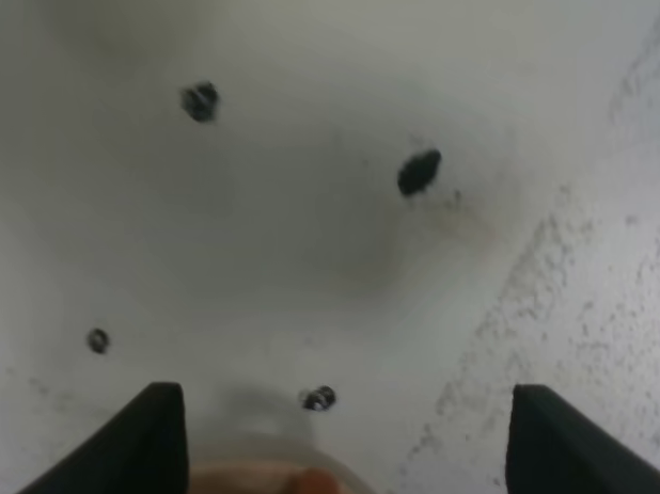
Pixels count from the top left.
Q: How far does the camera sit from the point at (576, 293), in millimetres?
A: 178 mm
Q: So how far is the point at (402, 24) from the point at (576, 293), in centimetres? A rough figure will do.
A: 9 cm
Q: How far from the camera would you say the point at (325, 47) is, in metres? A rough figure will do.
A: 0.17 m
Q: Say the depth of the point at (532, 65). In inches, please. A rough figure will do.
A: 7 in
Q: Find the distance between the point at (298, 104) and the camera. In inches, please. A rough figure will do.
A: 7 in
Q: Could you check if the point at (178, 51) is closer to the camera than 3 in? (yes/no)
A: no
